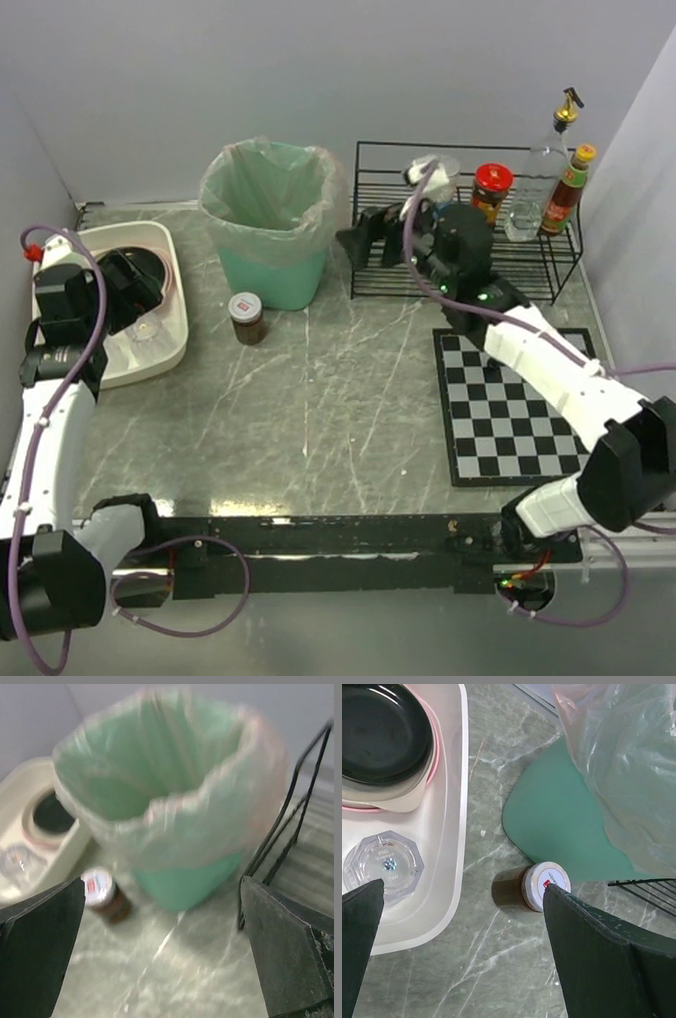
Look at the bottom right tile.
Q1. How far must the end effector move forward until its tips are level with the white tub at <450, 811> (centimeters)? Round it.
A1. About 17 centimeters, forward only.

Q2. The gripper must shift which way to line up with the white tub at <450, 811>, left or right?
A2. Looks like left.

